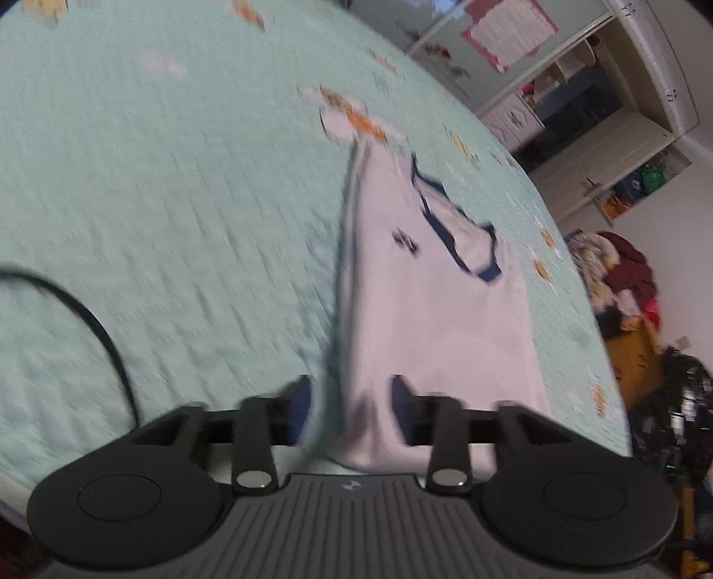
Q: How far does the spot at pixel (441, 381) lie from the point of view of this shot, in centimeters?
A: 20.1 centimeters
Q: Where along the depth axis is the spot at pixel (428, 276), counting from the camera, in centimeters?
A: 27.0 centimeters
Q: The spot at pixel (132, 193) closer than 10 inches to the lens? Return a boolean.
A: true
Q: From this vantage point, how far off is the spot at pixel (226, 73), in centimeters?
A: 25.6 centimeters
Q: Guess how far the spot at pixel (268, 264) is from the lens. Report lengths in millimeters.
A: 187 millimeters
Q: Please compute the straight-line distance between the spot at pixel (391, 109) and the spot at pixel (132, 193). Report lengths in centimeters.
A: 49.1 centimeters
